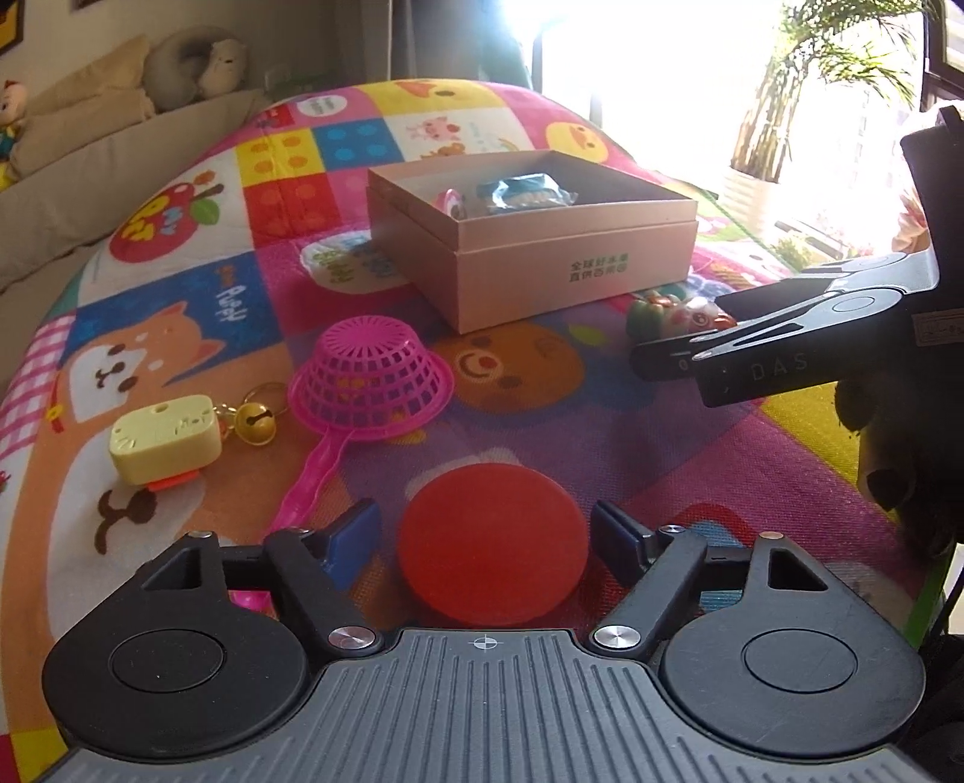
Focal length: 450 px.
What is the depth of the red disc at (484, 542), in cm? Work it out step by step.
Real size: about 5.9 cm
Edge pixels: (399, 569), (582, 512)
Apparent size = sqrt((582 - 399)^2 + (569 - 512)^2) = 192 px
Distance = focal length * real size / apparent size = 450 * 5.9 / 192 = 13.8 cm
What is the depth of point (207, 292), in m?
0.322
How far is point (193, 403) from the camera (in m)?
0.179
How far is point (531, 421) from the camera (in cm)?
20.5
